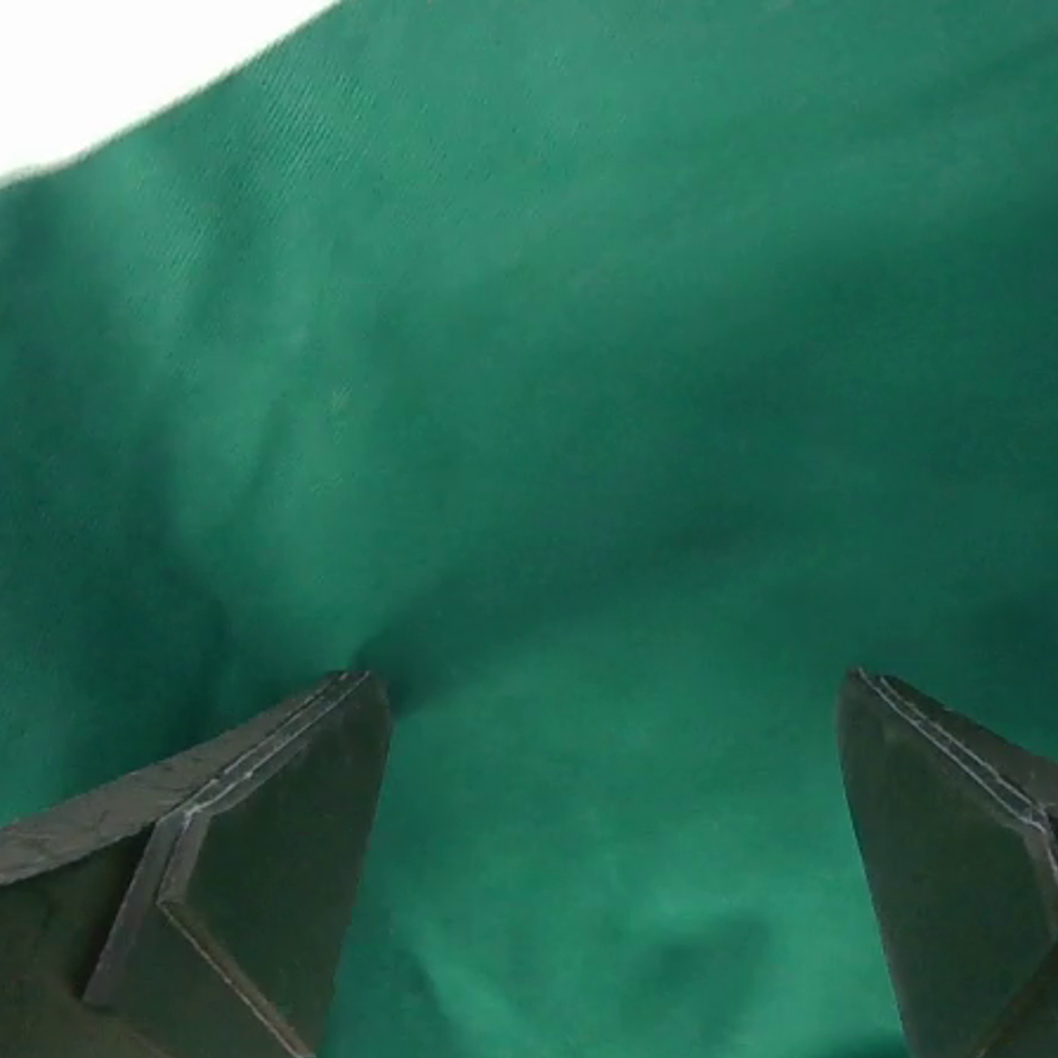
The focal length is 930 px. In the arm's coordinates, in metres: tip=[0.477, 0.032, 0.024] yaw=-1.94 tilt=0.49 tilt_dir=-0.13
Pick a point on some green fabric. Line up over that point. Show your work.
Green fabric: pixel (598, 371)
Where the gripper would land: (599, 659)
Error right in the picture ~ 0.000 m
Error up in the picture ~ 0.048 m
Picture right, in the arm's axes = (cos(yaw), sin(yaw)) = (cos(-1.94), sin(-1.94)) = (-0.361, -0.933)
Picture up, in the arm's axes = (-sin(yaw), cos(yaw)) = (0.933, -0.361)
Move = error right * picture right + error up * picture up = 0.000 * (-0.361, -0.933) + 0.048 * (0.933, -0.361) = (0.045, -0.017) m
Goal = tip + move = (0.477, 0.032) + (0.045, -0.017) = (0.522, 0.015) m
Length of the move = sqrt(0.045**2 + (-0.017)**2) = 0.048 m
Lined up before the move (within 0.02 m)? 0.048 >= 0.02, so no
